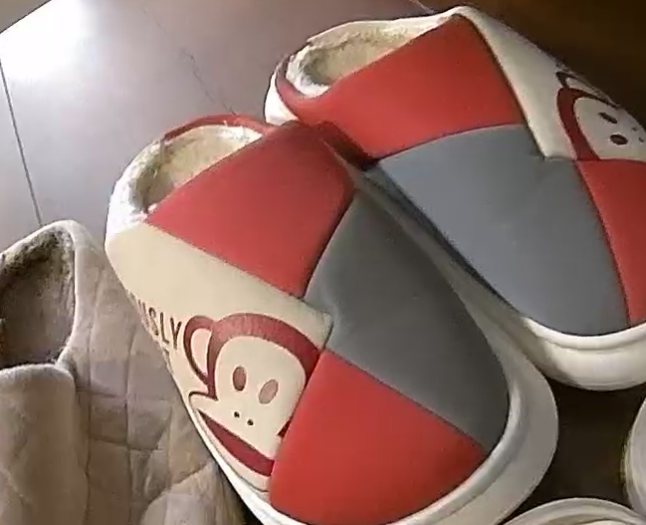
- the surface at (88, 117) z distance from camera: 473 mm
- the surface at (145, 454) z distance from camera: 291 mm
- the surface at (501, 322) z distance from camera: 227 mm
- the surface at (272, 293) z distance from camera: 220 mm
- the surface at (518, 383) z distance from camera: 212 mm
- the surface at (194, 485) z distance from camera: 276 mm
